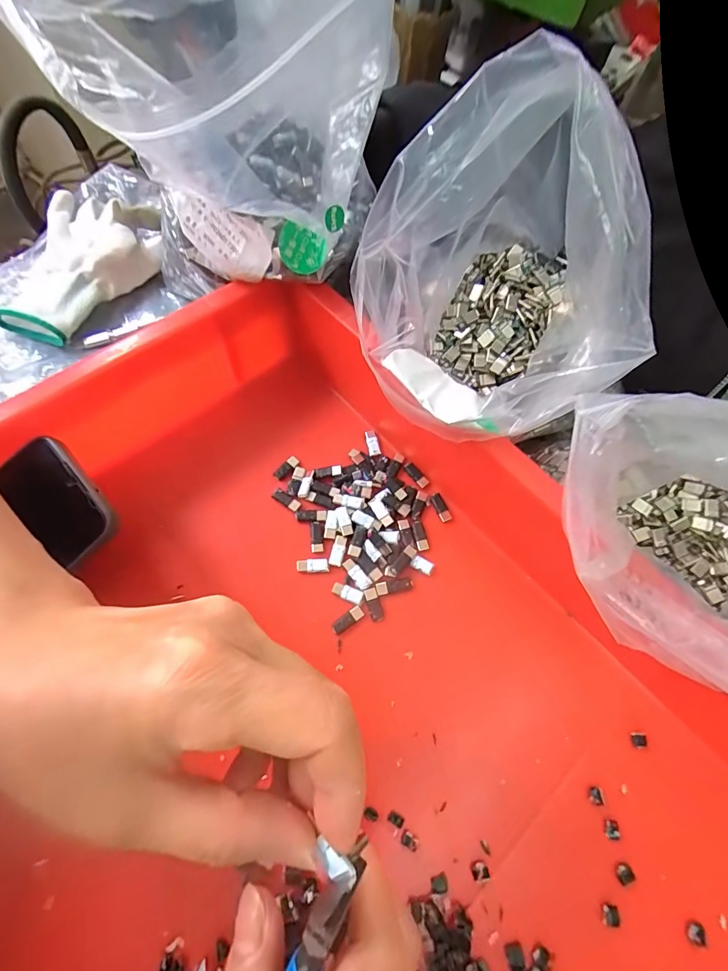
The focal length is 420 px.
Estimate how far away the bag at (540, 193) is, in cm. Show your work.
Edges: (520, 43), (520, 438)
Actual size: about 20.2 cm
Apparent size = 438 - 43 = 395 px
Depth = focal length * actual size / apparent size = 420 * 20.2 / 395 = 21.5 cm
